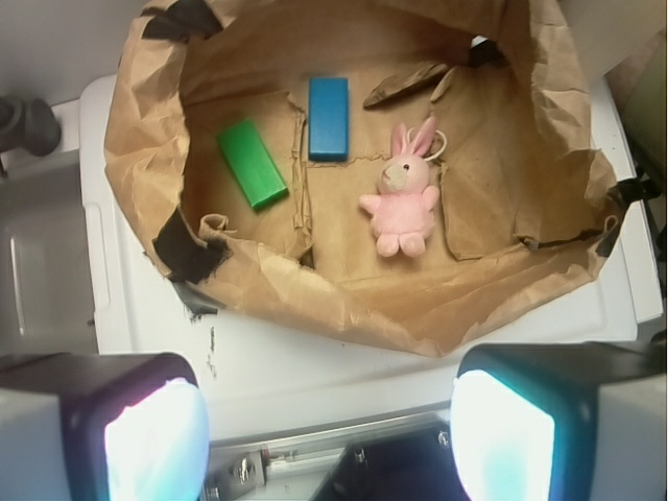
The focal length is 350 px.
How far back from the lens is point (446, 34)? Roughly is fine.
254 millimetres
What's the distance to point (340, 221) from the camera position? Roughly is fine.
259 millimetres
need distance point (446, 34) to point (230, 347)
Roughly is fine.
288 millimetres
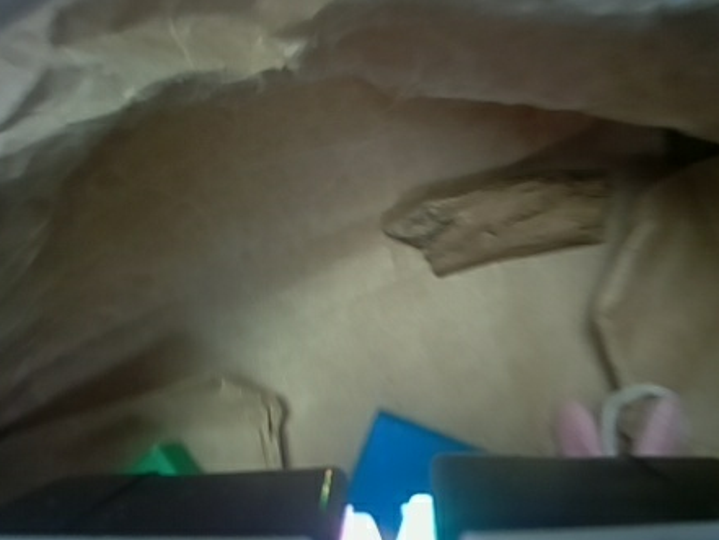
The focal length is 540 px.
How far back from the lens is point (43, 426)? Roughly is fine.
157 millimetres
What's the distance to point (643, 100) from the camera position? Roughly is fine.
105 millimetres
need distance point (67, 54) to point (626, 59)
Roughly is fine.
90 millimetres
